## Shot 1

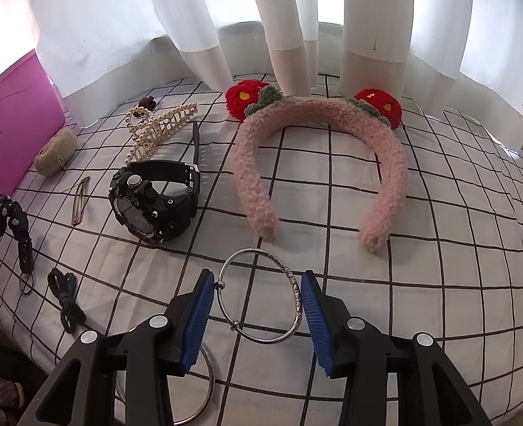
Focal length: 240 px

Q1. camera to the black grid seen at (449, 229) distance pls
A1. about 0.16m

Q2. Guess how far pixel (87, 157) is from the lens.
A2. about 0.25m

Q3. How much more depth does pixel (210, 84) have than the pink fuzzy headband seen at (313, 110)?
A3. about 0.07m

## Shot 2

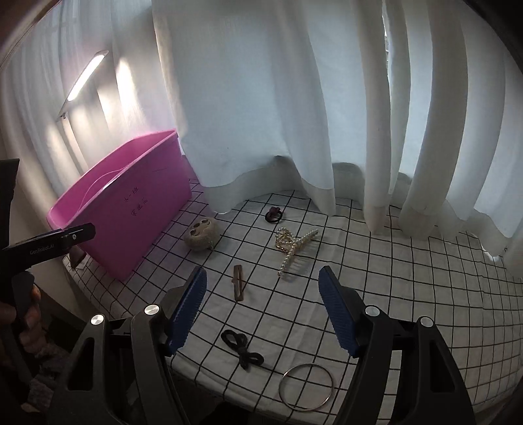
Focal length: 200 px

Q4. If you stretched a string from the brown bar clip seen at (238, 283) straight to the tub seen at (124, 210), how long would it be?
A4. about 0.25m

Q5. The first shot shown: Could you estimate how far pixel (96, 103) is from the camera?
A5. about 0.29m

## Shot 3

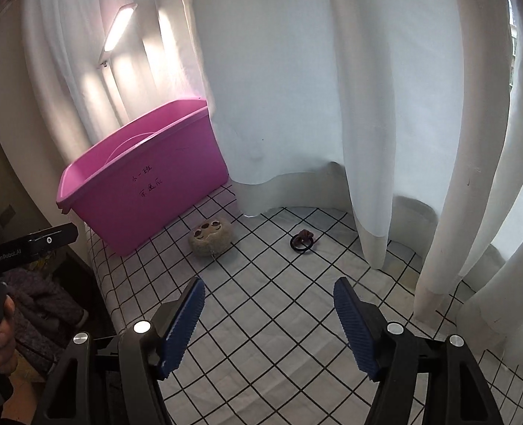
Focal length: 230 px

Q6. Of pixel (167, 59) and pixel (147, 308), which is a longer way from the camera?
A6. pixel (167, 59)

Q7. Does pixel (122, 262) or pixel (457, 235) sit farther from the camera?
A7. pixel (122, 262)

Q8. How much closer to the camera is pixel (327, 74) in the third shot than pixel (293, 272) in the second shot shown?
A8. 0.06m

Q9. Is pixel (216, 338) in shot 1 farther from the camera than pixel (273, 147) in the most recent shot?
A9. nope

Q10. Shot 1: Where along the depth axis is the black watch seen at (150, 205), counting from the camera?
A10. about 0.14m

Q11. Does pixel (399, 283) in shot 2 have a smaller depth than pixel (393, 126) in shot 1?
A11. nope

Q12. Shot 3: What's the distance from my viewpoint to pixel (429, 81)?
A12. about 0.16m

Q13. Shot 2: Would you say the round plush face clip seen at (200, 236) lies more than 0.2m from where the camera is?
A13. yep

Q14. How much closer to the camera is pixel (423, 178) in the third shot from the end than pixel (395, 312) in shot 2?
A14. 0.05m

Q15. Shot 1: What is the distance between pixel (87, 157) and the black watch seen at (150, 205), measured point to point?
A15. about 0.21m

